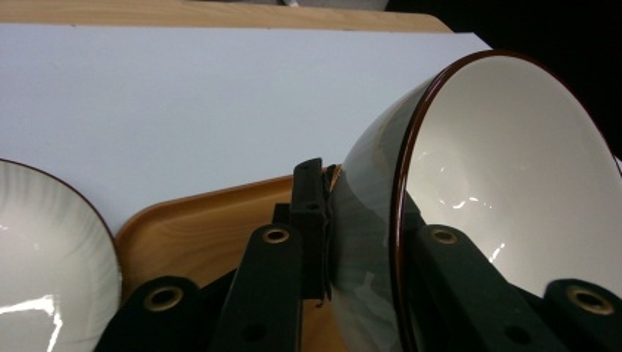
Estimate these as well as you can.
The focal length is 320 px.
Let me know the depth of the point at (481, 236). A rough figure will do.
Around 17 cm
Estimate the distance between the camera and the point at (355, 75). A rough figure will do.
Around 38 cm
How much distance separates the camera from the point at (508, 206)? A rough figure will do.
Around 17 cm
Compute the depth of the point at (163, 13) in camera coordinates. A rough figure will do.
Around 38 cm
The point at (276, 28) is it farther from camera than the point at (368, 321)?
Yes
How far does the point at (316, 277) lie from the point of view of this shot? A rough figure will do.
Around 8 cm
